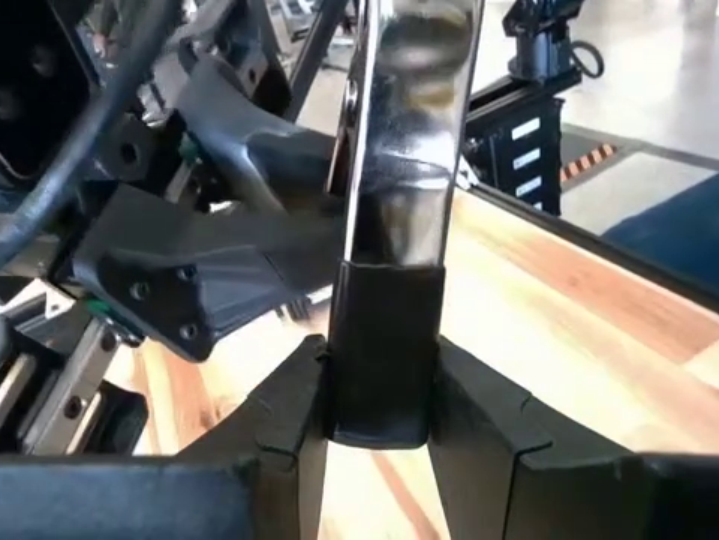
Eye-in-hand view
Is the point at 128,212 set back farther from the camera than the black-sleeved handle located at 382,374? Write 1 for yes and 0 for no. 1
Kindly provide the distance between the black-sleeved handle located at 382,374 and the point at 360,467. Approximately 22.8 cm
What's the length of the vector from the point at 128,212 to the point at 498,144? Approximately 58.1 cm
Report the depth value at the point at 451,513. Approximately 8.4 cm
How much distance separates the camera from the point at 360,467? Approximately 29.5 cm
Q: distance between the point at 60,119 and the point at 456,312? Approximately 30.4 cm
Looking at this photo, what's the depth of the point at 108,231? Approximately 12.8 cm
